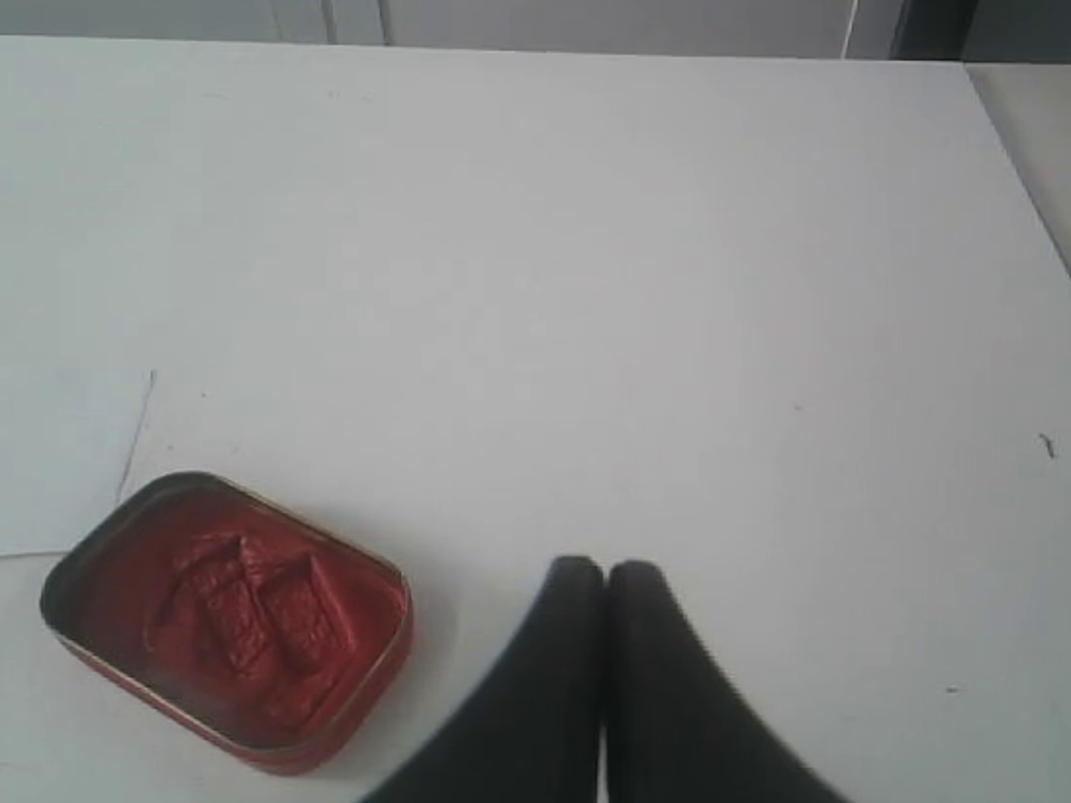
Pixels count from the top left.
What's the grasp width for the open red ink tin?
8.6 centimetres
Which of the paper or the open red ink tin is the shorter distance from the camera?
the open red ink tin
